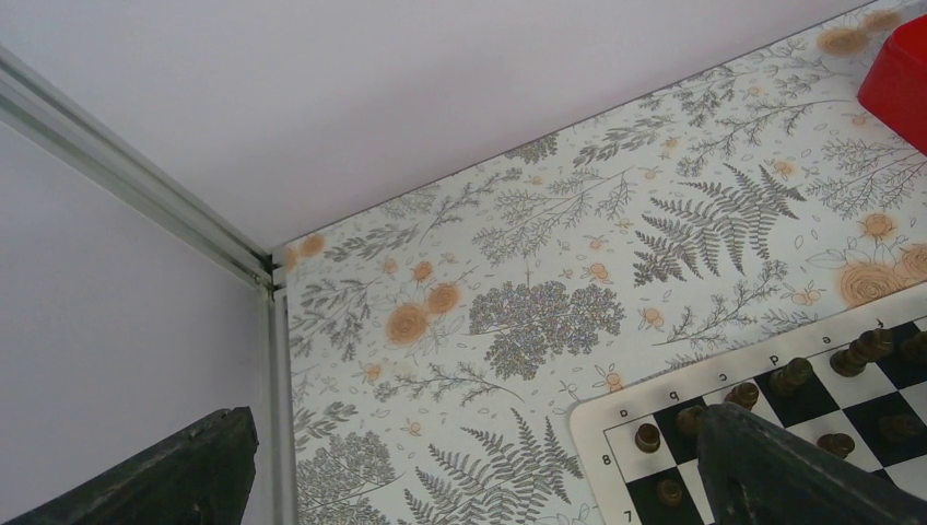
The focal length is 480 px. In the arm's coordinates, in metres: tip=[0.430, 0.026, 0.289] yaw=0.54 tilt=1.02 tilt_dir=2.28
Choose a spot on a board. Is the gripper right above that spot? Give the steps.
Board: pixel (839, 404)
Spot straight below the gripper: (585, 519)
Error right in the picture ≈ 0.174 m
Error up in the picture ≈ 0.064 m
Picture right, in the arm's axes = (cos(yaw), sin(yaw)) = (cos(0.54), sin(0.54)) = (0.858, 0.514)
Picture up, in the arm's axes = (-sin(yaw), cos(yaw)) = (-0.514, 0.858)
Move = error right × picture right + error up × picture up = 0.174 × (0.858, 0.514) + 0.064 × (-0.514, 0.858) = (0.116, 0.144) m
New position = tip + move = (0.430, 0.026) + (0.116, 0.144) = (0.546, 0.170) m
Length of the move = √(0.116² + 0.144²) = 0.185 m
Lined up (within 0.02 m)? 0.185 ≥ 0.02, so no
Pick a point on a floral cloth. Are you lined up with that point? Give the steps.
Floral cloth: pixel (710, 218)
Spot straight below the gripper: (585, 519)
Error right in the picture ≈ 0.134 m
Error up in the picture ≈ 0.223 m
Picture right, in the arm's axes = (cos(yaw), sin(yaw)) = (cos(0.54), sin(0.54)) = (0.858, 0.514)
Picture up, in the arm's axes = (-sin(yaw), cos(yaw)) = (-0.514, 0.858)
Move = error right × picture right + error up × picture up = 0.134 × (0.858, 0.514) + 0.223 × (-0.514, 0.858) = (0.000, 0.260) m
New position = tip + move = (0.430, 0.026) + (0.000, 0.260) = (0.430, 0.286) m
Length of the move = √(0.000² + 0.260²) = 0.260 m
Lined up (within 0.02 m)? 0.260 ≥ 0.02, so no
